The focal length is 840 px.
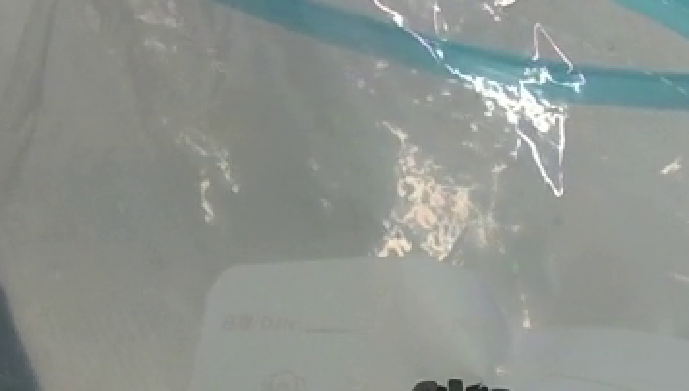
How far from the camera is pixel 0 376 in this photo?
0.25m

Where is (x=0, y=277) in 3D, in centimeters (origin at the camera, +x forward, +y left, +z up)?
(25.7, 9.7, -2.5)

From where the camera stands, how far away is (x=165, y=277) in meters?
0.24

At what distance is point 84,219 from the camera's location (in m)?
0.26

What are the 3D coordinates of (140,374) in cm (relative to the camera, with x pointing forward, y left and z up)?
(23.7, 5.5, -4.9)

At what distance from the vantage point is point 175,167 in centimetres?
25.2

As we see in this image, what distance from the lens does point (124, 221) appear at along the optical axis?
9.87 inches

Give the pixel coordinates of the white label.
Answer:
(595, 388)

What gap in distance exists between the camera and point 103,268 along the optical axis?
249mm

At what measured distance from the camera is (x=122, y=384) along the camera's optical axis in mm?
238

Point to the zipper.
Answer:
[496,68]

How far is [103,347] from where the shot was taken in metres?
0.24
